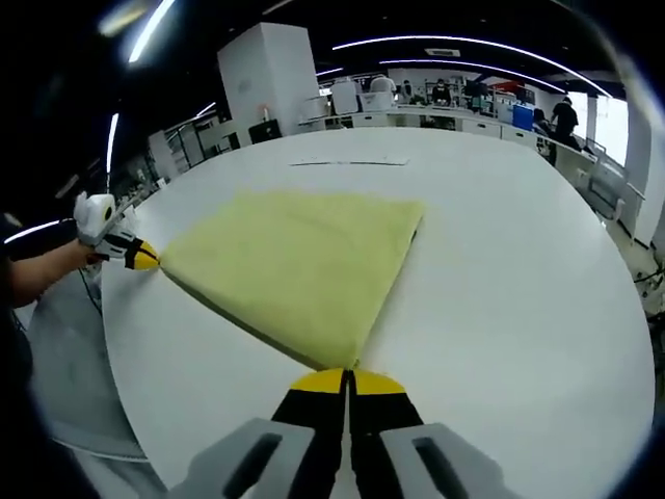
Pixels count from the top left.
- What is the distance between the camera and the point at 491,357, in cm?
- It's 11.5 cm away.
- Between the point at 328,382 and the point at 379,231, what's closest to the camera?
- It looks like the point at 328,382 is nearer.
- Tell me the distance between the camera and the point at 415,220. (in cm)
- Maybe 23.3 cm.
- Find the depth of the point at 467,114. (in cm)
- About 179.3 cm from the camera.
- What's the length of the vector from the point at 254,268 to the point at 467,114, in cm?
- Best guess: 283.3 cm.
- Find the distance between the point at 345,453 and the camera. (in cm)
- Roughly 8.6 cm from the viewpoint.
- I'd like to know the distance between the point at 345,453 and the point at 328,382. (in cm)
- About 4.7 cm apart.
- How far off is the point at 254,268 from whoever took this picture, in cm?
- Somewhere near 20.7 cm.
